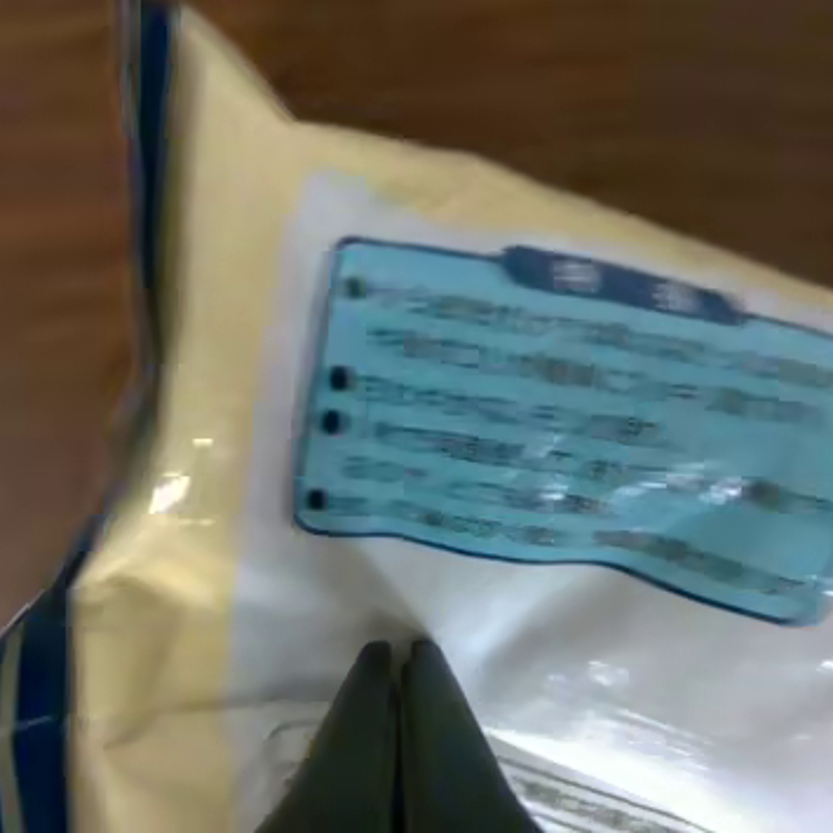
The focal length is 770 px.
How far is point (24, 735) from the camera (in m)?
0.102
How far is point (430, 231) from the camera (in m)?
0.090
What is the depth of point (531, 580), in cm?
9.2
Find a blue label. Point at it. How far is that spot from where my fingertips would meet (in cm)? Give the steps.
Where the fingertips would meet: pixel (397, 682), depth: about 9.5 cm
Blue label: pixel (569, 418), depth: about 9.0 cm
Forward = object depth - fingertip depth = 9.0 - 9.5 = -0.5 cm
Right of the fingertips: about 2.0 cm
Down from the fingertips: about -3.3 cm
Straight-line distance = sqrt(forward^2 + right^2 + down^2) = sqrt((-0.5)^2 + 2.0^2 + (-3.3)^2) = 3.9 cm
